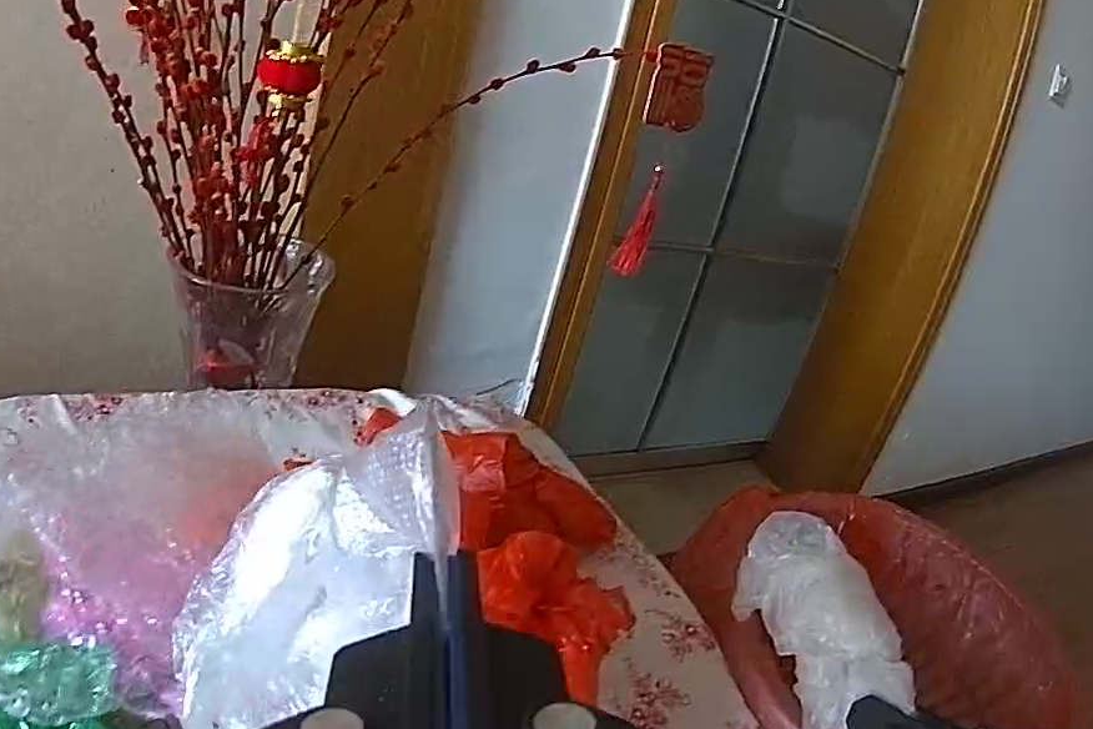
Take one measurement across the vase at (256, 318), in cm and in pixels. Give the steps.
Real size: about 10.7 cm
Opposite edges: (183, 328), (314, 311)
Size in the image = sqrt((314 - 183)^2 + (328 - 311)^2) = 132 px
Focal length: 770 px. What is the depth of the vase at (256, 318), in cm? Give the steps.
Distance from the camera = focal length * real size / size in the image = 770 * 10.7 / 132 = 62.4 cm
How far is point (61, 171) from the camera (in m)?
0.730
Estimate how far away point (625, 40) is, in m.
0.865
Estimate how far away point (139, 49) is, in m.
0.693
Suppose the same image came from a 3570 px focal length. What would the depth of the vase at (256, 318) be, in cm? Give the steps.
Distance from the camera = focal length * real size / size in the image = 3570 * 10.7 / 132 = 289.4 cm
